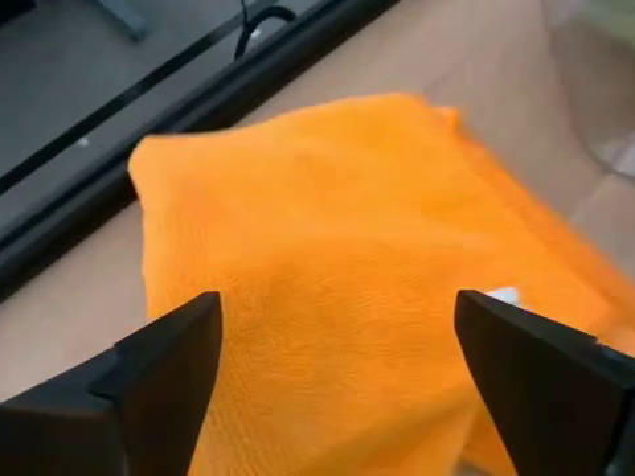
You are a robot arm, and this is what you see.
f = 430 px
Please identify which of the point at (261, 172) and the point at (156, 28) is nearest the camera. point at (261, 172)
Estimate the extra distance from the camera to the point at (420, 106) compared with the point at (171, 429). (in metres) Round it. Just the number. 0.14
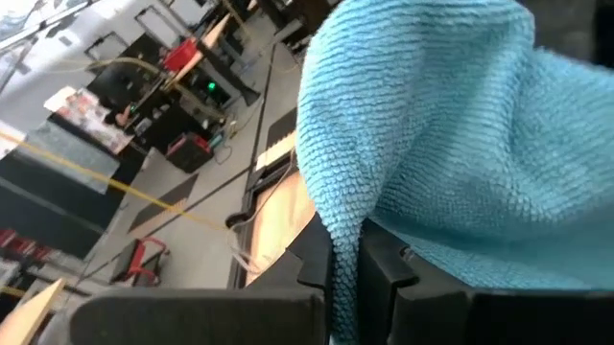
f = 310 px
Please identify which of the point at (392, 80) and the point at (1, 172) is nearest the camera. point at (392, 80)
Estimate the extra distance from the camera to the point at (35, 51) compared with the point at (220, 173). (in metres) Round it. Just the number. 0.63
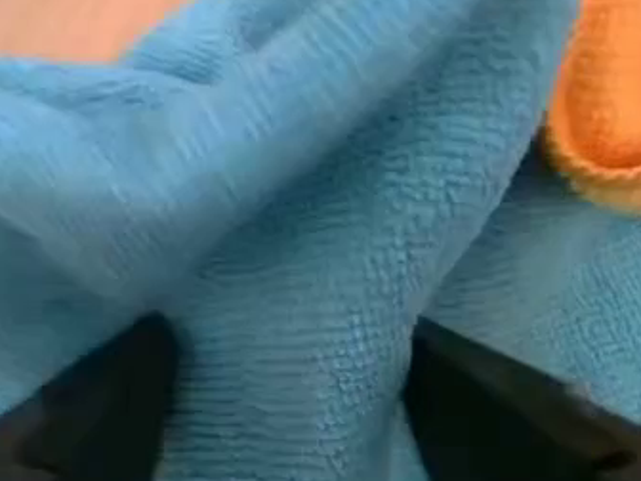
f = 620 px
Please identify which of the point at (573, 457) and the point at (111, 54) is nearest the camera. point at (573, 457)
